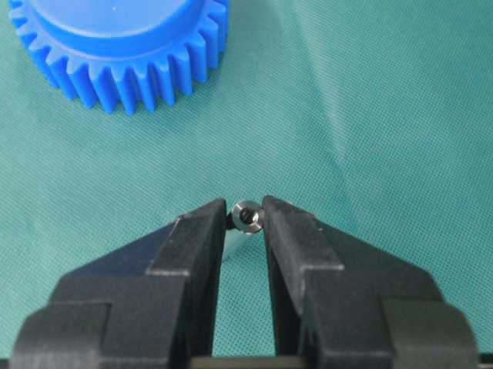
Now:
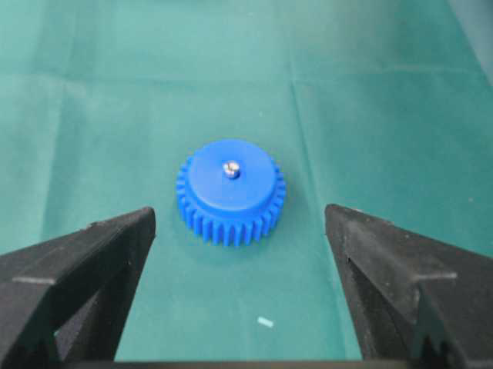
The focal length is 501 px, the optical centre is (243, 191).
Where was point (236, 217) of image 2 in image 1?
[134, 52]
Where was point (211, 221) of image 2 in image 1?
[84, 64]
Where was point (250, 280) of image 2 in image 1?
[183, 171]
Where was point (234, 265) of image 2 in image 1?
[150, 147]
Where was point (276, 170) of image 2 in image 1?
out of view
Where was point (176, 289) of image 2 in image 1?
[42, 208]
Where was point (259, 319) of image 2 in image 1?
hidden
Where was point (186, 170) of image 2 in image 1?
out of view
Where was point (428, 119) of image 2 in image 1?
out of view
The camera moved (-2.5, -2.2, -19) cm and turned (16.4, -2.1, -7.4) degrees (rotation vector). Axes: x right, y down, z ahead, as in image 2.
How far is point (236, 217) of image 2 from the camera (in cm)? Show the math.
In image 1: (134, 52)
Lens distortion: small
Without the rotation = (134, 52) rotated by (-16.4, 2.1, 7.4) degrees = (166, 188)
Parallax in x = 166 - 236 = -70 px
Pixels from centre = 166 - 243 = -77 px
Depth = (focal length · move right - pixels from centre · move ahead) / parallax = (501 · (-2.5) - (-77) · (-19)) / (-70) = (-1252.5 - 1463) / (-70) = -2715.5 / (-70) = 38.8 cm
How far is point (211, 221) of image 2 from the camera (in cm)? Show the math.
In image 1: (84, 64)
Lens distortion: small
Without the rotation = (84, 64) rotated by (-16.4, 2.1, 7.4) degrees = (117, 193)
Parallax in x = 117 - 211 = -94 px
Pixels from centre = 117 - 243 = -126 px
Depth = (focal length · move right - pixels from centre · move ahead) / parallax = (501 · (-2.5) - (-126) · (-19)) / (-94) = (-1252.5 - 2394) / (-94) = -3646.5 / (-94) = 38.8 cm
